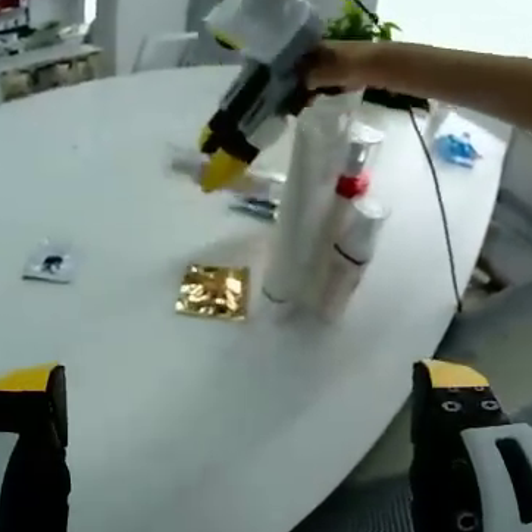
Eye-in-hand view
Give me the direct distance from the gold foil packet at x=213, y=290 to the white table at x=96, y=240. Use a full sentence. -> The straight-line distance between the gold foil packet at x=213, y=290 and the white table at x=96, y=240 is 14.6 centimeters.
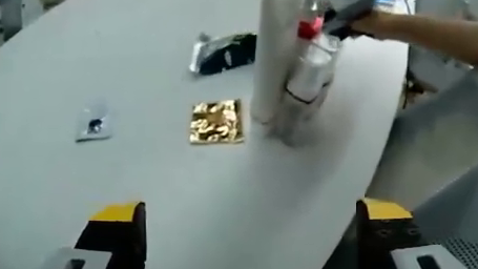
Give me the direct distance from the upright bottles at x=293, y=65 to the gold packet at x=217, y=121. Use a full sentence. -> The straight-line distance between the upright bottles at x=293, y=65 and the gold packet at x=217, y=121 is 12.7 centimeters.
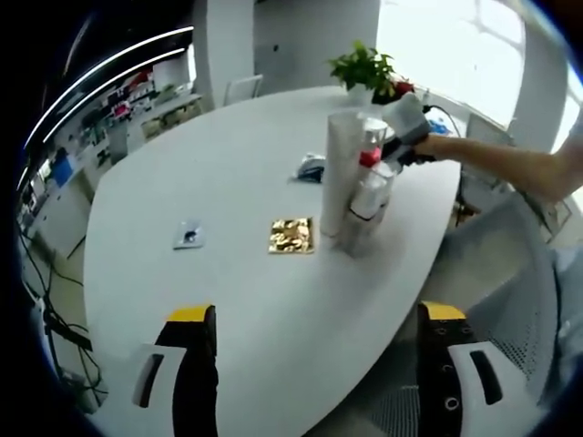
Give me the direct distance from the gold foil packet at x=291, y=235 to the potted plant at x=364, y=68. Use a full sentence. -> The straight-line distance between the gold foil packet at x=291, y=235 and the potted plant at x=364, y=68 is 92.8 centimeters.
